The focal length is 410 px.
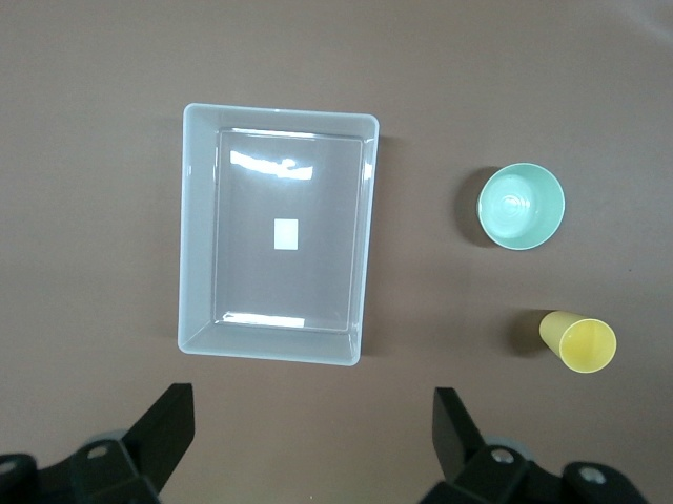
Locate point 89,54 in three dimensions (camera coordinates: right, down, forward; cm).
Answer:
(-36.2, -29.4, 58.5)

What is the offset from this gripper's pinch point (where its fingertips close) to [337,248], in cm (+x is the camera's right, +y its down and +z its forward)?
(0.6, -7.5, 45.2)

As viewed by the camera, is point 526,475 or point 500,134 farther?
point 500,134

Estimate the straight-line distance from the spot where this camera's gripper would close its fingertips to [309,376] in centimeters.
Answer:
49.6

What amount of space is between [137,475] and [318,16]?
62.3 centimetres

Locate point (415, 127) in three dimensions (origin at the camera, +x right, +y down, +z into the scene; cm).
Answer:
(11.1, -18.8, 59.3)

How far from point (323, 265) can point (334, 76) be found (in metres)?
0.276

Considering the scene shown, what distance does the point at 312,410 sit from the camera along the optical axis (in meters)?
0.650

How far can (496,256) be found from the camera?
24.23 inches

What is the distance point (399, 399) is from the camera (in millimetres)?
645

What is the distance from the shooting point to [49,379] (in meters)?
0.649

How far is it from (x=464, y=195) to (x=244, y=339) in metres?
0.385

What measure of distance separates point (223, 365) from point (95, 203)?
317 mm

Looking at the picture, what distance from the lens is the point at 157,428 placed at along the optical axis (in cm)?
12.1

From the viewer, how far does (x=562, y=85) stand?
22.92 inches

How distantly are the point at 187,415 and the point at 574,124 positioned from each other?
0.645 meters

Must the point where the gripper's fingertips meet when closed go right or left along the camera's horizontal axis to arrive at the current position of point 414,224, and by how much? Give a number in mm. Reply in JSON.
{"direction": "right", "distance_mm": 123}

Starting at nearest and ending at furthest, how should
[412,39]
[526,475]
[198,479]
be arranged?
1. [526,475]
2. [412,39]
3. [198,479]

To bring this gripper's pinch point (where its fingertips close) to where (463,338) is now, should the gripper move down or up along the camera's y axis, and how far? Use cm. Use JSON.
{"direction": "down", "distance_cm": 6.5}

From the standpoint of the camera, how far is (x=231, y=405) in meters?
0.650

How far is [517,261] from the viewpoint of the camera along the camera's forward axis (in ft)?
2.022

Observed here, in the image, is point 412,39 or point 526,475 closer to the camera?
point 526,475

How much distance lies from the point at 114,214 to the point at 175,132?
15.6 cm

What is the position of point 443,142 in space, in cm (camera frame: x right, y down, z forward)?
(15.1, -16.7, 59.5)

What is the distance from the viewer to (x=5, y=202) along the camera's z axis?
0.614 meters

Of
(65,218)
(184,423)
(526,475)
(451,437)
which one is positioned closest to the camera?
(526,475)
